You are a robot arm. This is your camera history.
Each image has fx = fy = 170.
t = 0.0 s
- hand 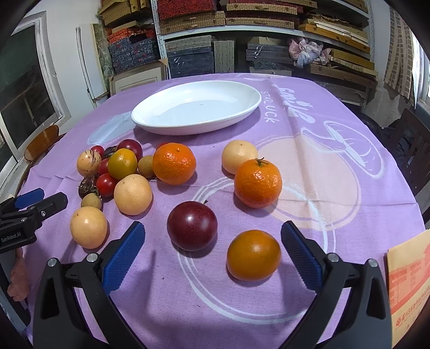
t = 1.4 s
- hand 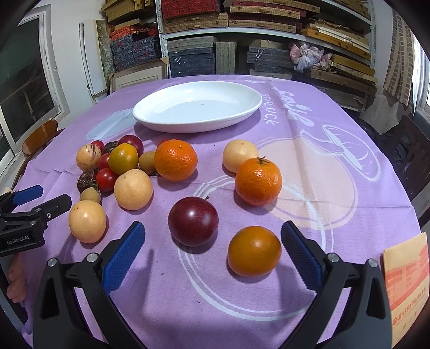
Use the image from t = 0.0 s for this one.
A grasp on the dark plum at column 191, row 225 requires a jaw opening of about 4.0 cm.
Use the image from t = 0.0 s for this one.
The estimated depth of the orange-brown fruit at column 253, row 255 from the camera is 9.6 cm.
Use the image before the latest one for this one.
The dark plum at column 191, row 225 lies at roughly 11.6 cm from the camera.
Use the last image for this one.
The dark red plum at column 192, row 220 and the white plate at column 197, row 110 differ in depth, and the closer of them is the dark red plum.
